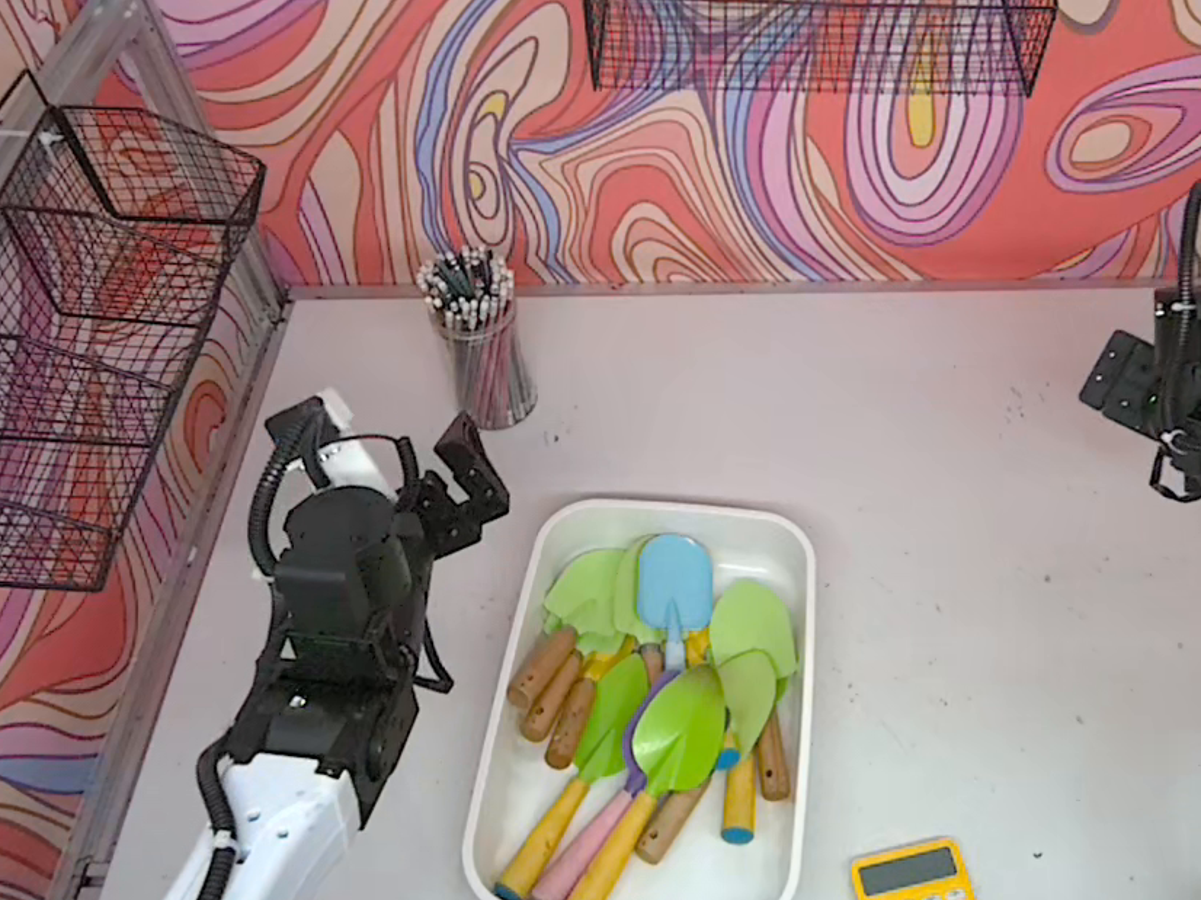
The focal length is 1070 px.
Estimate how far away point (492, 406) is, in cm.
107.7
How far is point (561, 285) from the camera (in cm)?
126.8
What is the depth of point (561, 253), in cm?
122.2
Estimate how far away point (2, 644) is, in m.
0.823
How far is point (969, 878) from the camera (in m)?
0.831
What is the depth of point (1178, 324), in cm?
70.5
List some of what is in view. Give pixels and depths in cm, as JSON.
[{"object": "purple shovel pink handle", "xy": [559, 883], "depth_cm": 80.0}, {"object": "green shovel yellow handle", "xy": [676, 739], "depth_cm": 85.0}, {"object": "green shovel wooden handle", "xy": [593, 604], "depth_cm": 94.7}, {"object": "green shovel blue-tip handle", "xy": [749, 694], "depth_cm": 90.0}]
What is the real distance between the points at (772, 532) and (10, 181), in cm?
64.9
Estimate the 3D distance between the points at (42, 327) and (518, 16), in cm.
48.7
